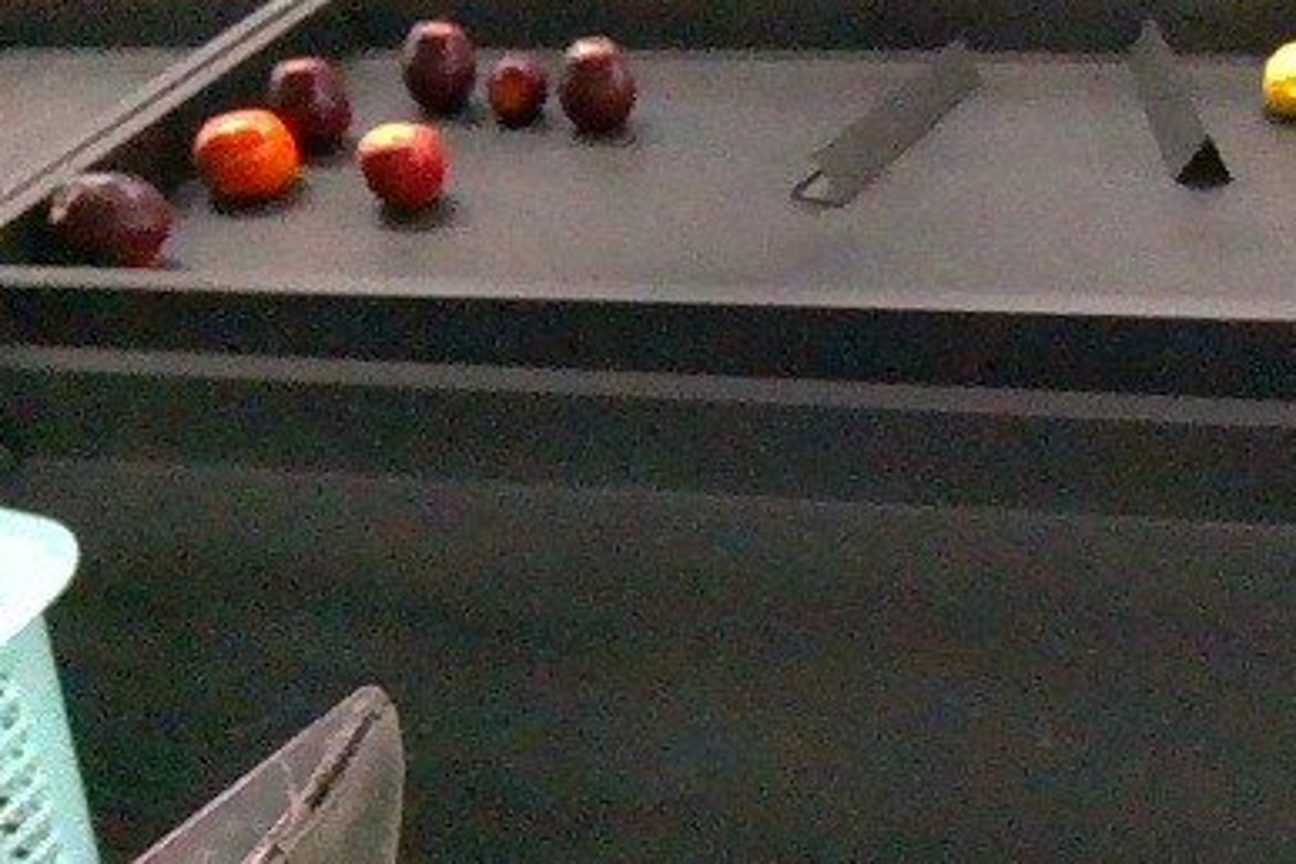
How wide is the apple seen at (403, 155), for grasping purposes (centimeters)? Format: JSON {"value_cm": 7}
